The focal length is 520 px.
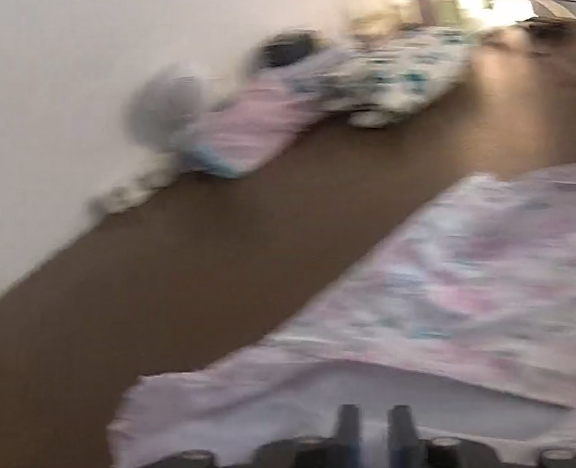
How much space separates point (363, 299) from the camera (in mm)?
291

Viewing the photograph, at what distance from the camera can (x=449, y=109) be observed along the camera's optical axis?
51.9 centimetres

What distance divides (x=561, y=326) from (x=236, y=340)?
0.661ft

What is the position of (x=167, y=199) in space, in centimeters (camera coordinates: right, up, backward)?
(-14.7, 4.3, -62.1)

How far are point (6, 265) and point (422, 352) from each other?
59.3 cm

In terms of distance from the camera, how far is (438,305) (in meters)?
0.270

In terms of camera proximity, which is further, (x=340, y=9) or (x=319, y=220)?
(x=340, y=9)

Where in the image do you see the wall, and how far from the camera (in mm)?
(60, 2), 577 mm

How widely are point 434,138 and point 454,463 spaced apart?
42.0 cm

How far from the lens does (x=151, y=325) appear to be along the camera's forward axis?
1.299 ft

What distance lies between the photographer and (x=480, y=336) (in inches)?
9.55

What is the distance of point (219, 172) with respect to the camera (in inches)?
23.09

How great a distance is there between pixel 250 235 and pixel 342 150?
14.6 cm

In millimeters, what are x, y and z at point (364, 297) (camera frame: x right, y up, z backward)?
(43, -36, -293)

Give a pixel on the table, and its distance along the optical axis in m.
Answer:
(247, 224), 0.473 m

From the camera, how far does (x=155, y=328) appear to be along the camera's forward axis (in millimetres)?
391

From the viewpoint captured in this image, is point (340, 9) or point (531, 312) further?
point (340, 9)

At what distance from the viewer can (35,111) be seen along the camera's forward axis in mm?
603

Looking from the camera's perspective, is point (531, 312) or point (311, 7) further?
point (311, 7)
